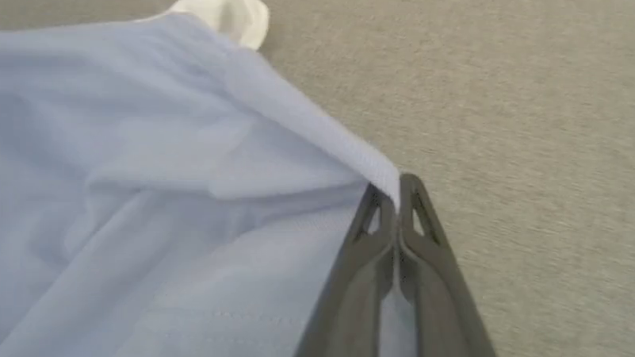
estimated 3D distance, the spot at column 126, row 136 to the cloth at column 72, row 181 = 1.4 in
nearer the camera, the spot at column 281, row 51 or the spot at column 126, row 136 = The spot at column 126, row 136
the cloth at column 72, row 181 depth from viewpoint = 8.1 in
camera depth of the spot at column 436, row 97 = 8.1 in
the spot at column 586, row 235 depth (from camera) = 6.6 in
the spot at column 625, row 278 camera distance = 6.3 in
range to the spot at column 612, row 201 = 6.7 in
depth reading for the spot at column 536, row 130 = 7.5 in
